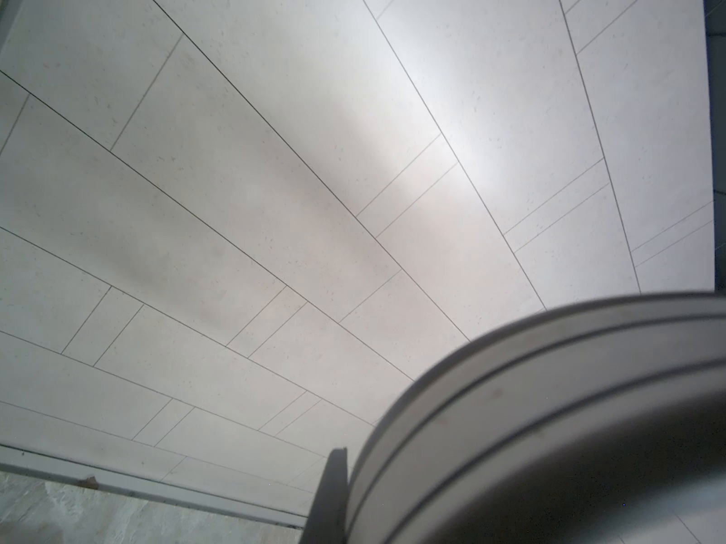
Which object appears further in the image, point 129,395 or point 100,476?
point 100,476

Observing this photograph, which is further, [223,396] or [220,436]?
[220,436]

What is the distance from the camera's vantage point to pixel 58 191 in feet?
0.921

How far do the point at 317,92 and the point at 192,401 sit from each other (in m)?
0.449

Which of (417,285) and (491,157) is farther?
(417,285)

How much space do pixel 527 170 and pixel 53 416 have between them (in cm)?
71.5

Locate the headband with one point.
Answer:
[587, 400]

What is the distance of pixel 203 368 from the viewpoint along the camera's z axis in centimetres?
43.2

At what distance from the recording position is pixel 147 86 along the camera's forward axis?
10.18 inches

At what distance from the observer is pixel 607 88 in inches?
13.32

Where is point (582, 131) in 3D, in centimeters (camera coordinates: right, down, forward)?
(24.2, -14.4, 35.8)

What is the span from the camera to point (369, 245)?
1.256ft

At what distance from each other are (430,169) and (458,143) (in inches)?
1.45

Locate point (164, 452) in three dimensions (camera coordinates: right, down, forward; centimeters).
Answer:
(-35.4, 30.1, 50.8)

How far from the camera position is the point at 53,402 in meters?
0.401

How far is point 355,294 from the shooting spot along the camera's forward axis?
418 mm

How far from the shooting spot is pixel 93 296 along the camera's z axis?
1.113ft

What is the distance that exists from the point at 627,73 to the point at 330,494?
17.69 inches
